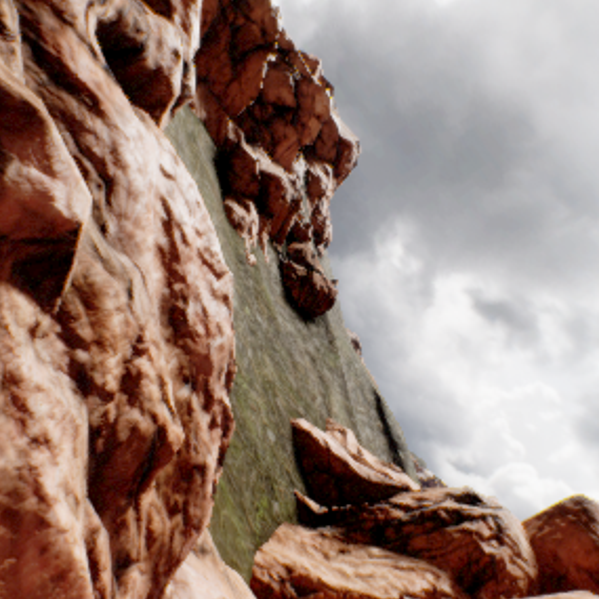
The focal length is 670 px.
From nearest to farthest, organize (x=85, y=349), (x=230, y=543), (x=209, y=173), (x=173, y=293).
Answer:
(x=85, y=349), (x=173, y=293), (x=230, y=543), (x=209, y=173)

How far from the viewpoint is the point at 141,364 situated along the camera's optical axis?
518cm

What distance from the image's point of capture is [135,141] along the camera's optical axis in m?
5.49

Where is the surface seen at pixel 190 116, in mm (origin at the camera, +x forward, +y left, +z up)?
(53077, 8539, 14397)

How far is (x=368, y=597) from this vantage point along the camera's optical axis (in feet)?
105

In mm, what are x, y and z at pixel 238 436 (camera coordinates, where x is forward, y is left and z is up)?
(38829, 3461, -7830)

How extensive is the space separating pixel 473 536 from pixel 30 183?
36998mm

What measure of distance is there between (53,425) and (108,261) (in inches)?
50.3

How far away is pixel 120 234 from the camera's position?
5339 mm

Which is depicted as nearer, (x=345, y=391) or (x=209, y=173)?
(x=209, y=173)

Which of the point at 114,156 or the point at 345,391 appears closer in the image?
the point at 114,156

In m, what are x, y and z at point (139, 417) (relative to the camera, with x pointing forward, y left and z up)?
(5.15, 1.21, -0.89)

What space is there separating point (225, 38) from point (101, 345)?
55.9 m

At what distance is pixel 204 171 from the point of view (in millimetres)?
52540

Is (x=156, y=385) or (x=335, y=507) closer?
(x=156, y=385)

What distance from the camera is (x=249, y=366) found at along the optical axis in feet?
149

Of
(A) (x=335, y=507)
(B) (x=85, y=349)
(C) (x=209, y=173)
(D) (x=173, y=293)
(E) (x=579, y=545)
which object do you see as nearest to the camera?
(B) (x=85, y=349)

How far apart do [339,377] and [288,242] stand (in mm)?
15086

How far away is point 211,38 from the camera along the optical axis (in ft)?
182

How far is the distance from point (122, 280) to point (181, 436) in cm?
155

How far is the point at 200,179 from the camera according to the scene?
50.4 m

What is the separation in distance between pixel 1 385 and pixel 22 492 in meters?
0.61

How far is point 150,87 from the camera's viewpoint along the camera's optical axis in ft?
22.5
